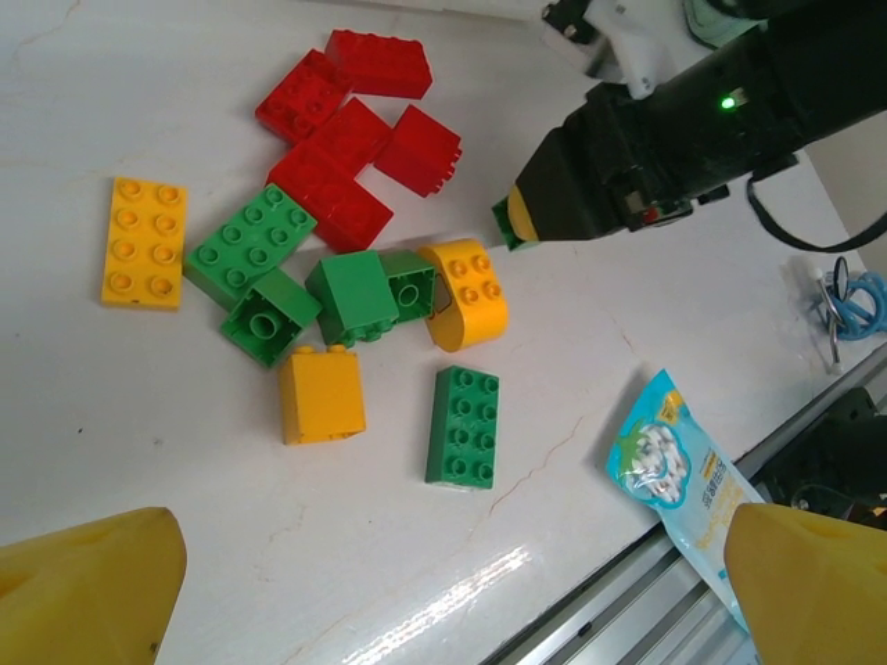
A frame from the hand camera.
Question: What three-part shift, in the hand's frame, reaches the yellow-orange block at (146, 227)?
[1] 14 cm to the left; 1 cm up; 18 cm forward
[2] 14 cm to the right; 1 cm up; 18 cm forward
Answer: [1] 14 cm to the left; 1 cm up; 18 cm forward

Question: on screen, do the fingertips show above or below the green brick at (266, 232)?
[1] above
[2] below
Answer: [2] below

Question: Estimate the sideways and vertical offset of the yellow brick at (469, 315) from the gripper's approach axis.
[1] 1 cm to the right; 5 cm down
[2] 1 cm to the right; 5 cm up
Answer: [1] 1 cm to the right; 5 cm down

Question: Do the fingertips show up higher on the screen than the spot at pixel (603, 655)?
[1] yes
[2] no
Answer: [1] yes

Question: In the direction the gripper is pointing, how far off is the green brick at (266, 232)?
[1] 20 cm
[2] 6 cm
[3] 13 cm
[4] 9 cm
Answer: [1] 20 cm

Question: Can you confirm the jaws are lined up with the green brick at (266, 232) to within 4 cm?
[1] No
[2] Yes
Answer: [1] No

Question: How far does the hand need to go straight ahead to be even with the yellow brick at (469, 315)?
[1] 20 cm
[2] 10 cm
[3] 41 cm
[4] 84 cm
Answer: [1] 20 cm

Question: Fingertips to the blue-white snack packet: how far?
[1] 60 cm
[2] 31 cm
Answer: [2] 31 cm

